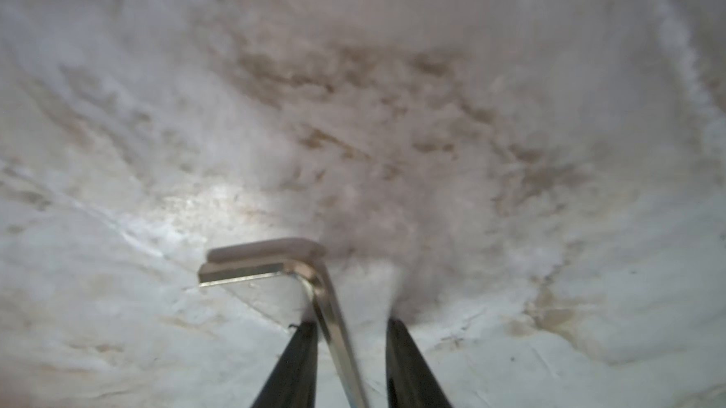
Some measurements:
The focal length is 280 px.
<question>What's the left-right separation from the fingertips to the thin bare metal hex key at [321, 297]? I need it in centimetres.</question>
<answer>Left by 1.0 centimetres</answer>
